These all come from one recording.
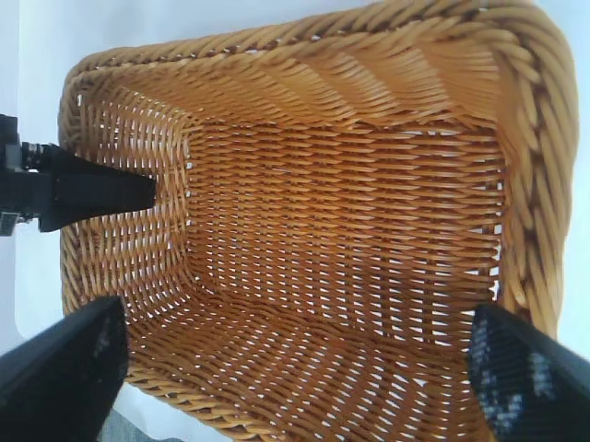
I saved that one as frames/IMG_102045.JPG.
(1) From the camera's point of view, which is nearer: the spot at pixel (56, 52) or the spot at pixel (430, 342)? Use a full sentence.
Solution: In this photo, of the spot at pixel (56, 52) and the spot at pixel (430, 342), the one closer to the camera is the spot at pixel (430, 342).
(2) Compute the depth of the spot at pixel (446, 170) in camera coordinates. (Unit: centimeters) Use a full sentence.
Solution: Relative to the camera, the spot at pixel (446, 170) sits at a depth of 26.5 cm.
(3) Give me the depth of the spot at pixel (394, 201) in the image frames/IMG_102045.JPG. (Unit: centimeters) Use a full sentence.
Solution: The spot at pixel (394, 201) in the image frames/IMG_102045.JPG sits 28.1 cm from the camera.
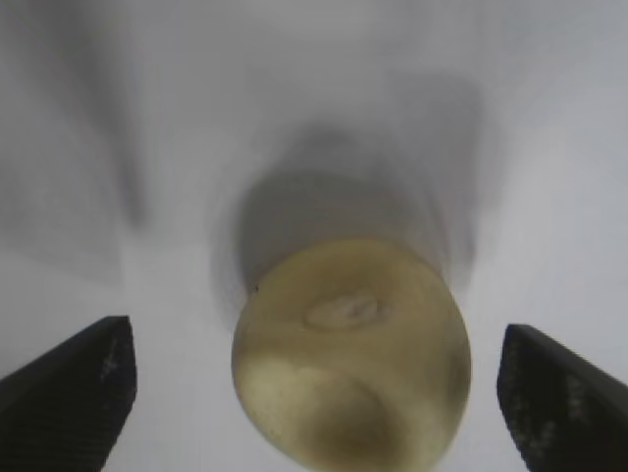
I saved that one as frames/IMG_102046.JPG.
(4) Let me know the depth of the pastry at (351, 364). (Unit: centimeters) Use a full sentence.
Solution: The camera is separated from the pastry at (351, 364) by 11.5 cm.
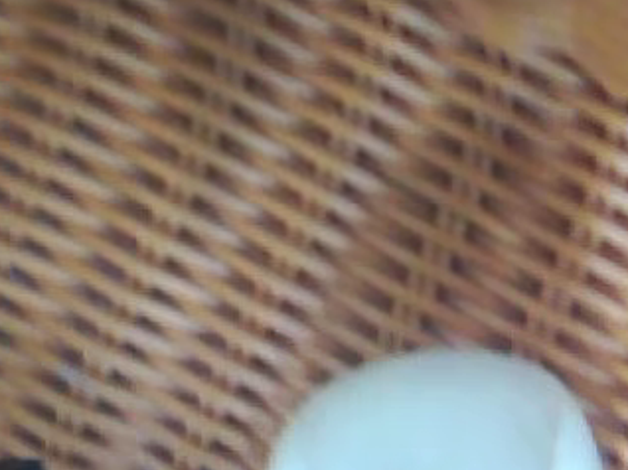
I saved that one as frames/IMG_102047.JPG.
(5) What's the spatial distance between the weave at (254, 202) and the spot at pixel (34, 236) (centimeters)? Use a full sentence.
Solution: A straight line from the weave at (254, 202) to the spot at pixel (34, 236) would be 3.8 cm long.
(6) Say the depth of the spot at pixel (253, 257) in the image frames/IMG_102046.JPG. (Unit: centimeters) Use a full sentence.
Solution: The range from the camera to the spot at pixel (253, 257) in the image frames/IMG_102046.JPG is 14.4 cm.
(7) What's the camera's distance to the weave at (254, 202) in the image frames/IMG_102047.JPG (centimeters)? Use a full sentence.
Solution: The weave at (254, 202) in the image frames/IMG_102047.JPG is at a depth of 16.5 cm.
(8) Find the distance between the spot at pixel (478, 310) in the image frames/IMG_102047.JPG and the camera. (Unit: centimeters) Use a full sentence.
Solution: The depth of the spot at pixel (478, 310) in the image frames/IMG_102047.JPG is 15.9 cm.
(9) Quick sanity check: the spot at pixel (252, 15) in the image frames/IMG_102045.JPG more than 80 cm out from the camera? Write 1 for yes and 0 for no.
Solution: 0
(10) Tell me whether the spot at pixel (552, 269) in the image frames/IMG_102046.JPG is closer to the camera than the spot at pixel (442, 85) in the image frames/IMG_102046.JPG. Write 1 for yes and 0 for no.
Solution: 0
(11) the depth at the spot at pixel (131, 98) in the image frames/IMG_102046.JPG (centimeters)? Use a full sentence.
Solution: The camera is separated from the spot at pixel (131, 98) in the image frames/IMG_102046.JPG by 12.4 cm.
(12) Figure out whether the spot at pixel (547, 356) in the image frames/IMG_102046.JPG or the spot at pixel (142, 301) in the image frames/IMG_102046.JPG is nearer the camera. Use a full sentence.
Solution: Of the spot at pixel (142, 301) in the image frames/IMG_102046.JPG and the spot at pixel (547, 356) in the image frames/IMG_102046.JPG, the shallower in depth is the spot at pixel (547, 356) in the image frames/IMG_102046.JPG.
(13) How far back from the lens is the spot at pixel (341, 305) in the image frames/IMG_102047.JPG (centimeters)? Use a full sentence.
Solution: The spot at pixel (341, 305) in the image frames/IMG_102047.JPG appears at a camera distance of 16.3 cm.
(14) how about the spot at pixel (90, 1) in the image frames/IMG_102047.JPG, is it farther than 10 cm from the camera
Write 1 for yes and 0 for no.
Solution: 1
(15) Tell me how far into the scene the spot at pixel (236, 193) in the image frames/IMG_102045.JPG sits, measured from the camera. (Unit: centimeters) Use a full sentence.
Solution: The z-distance from the camera to the spot at pixel (236, 193) in the image frames/IMG_102045.JPG is 34.9 cm.
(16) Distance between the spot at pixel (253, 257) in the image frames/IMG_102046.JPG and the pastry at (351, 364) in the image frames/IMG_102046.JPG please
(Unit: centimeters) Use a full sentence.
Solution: A string stretched from the spot at pixel (253, 257) in the image frames/IMG_102046.JPG to the pastry at (351, 364) in the image frames/IMG_102046.JPG would measure 4.5 cm.
